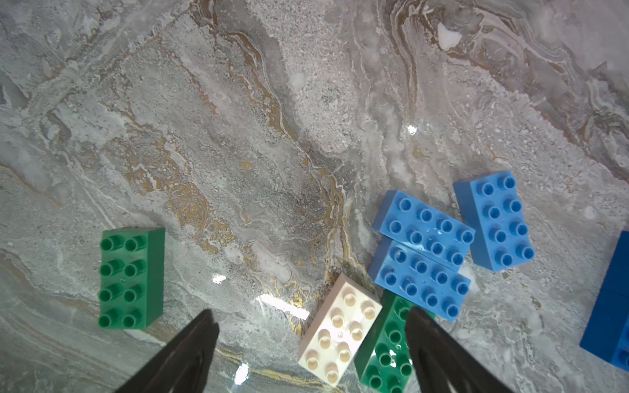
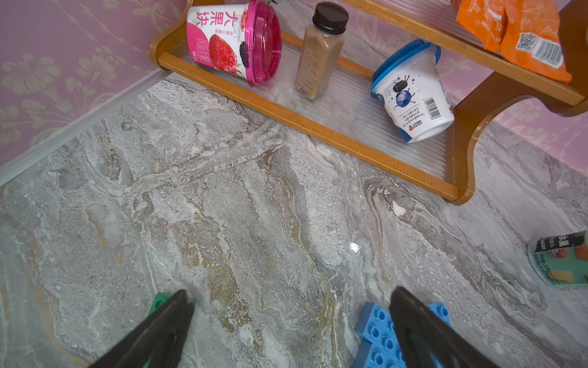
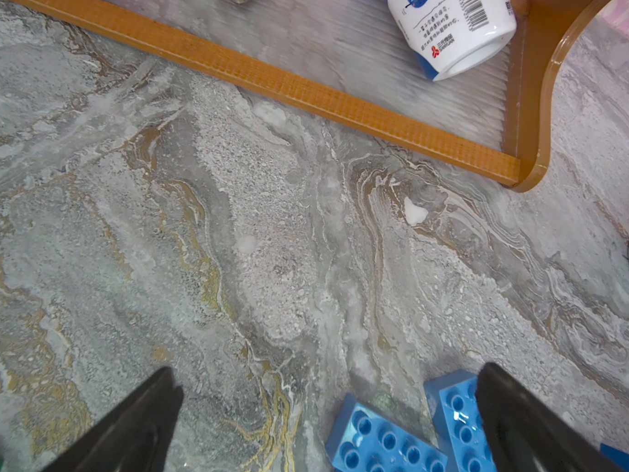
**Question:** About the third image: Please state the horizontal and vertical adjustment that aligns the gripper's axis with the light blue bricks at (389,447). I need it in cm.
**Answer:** 3.3 to the right, 10.2 down

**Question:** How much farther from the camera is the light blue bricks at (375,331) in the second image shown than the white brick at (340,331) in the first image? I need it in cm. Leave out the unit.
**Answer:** 4.5

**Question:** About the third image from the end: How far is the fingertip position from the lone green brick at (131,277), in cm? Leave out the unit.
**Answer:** 13.2

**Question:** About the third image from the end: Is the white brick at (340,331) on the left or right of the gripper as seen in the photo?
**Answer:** right

